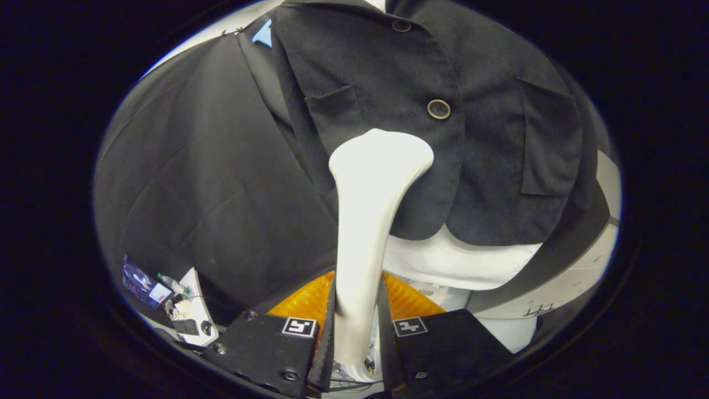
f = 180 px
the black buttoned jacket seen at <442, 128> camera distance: 134 millimeters.
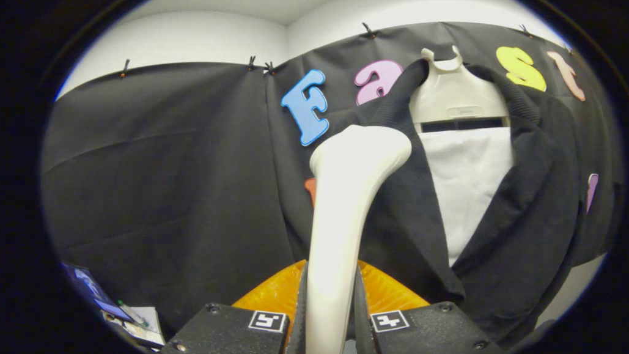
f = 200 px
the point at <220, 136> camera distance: 768 millimeters.
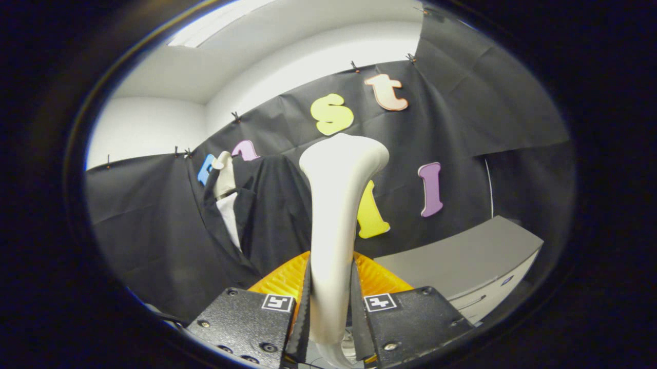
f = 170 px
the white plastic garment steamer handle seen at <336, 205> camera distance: 122 millimeters.
